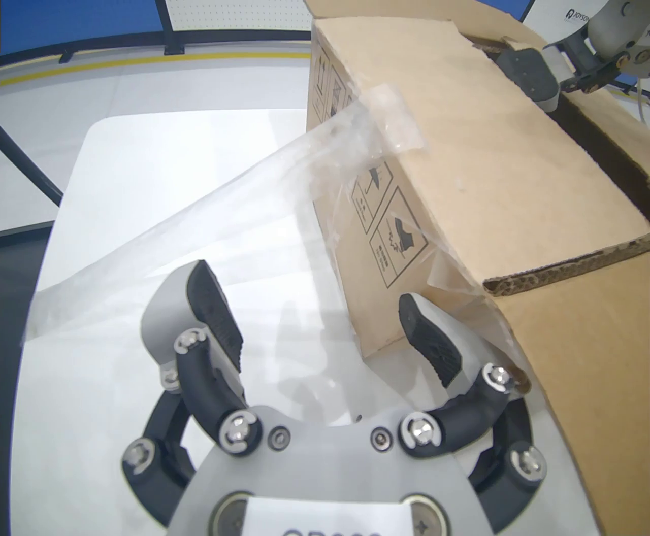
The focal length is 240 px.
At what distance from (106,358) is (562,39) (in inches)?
160.55

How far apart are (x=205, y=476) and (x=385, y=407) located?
7.22 inches

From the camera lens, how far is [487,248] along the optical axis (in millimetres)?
90

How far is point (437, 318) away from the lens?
96mm

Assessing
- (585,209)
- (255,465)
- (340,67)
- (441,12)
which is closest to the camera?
(255,465)

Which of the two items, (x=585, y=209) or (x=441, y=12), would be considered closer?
(x=585, y=209)

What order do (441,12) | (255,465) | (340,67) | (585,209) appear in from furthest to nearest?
1. (441,12)
2. (340,67)
3. (585,209)
4. (255,465)

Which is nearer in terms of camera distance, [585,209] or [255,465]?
[255,465]

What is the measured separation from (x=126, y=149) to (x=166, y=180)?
0.273 ft

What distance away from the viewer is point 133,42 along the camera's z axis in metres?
1.509

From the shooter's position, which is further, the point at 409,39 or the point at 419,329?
the point at 409,39

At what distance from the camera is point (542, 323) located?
0.081m

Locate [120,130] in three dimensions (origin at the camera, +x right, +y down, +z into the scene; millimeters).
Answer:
(-289, -188, 311)

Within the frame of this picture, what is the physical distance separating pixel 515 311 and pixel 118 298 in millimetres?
294

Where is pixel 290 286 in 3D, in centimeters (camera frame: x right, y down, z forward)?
(-4.1, 1.8, 24.4)

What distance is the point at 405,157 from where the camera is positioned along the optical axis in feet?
0.361

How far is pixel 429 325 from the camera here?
0.311 feet

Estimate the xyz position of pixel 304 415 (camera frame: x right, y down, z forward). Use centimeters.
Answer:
(-2.2, 12.0, 19.5)

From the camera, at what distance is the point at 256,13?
5.225 feet

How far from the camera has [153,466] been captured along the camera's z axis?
0.060 meters

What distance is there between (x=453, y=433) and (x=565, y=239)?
93mm

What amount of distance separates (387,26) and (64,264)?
35.7 centimetres

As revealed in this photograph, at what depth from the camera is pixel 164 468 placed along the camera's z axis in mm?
62
